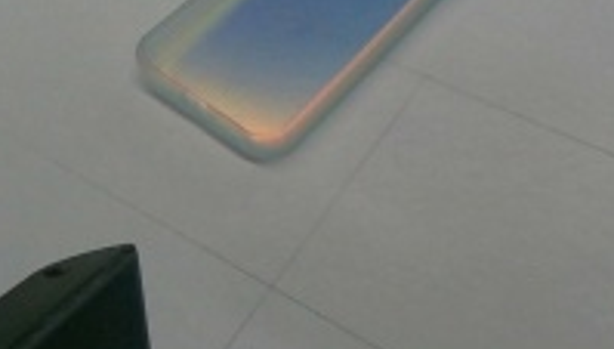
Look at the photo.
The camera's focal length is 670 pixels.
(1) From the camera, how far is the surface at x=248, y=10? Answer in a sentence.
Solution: From the viewpoint of this photo, the surface at x=248, y=10 is 0.272 metres away.
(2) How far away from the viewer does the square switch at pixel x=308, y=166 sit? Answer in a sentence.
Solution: I'd need a view that shows the square switch, and this one doesn't.
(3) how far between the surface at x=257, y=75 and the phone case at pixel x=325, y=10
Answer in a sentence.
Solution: A string stretched from the surface at x=257, y=75 to the phone case at pixel x=325, y=10 would measure 0.038 metres.
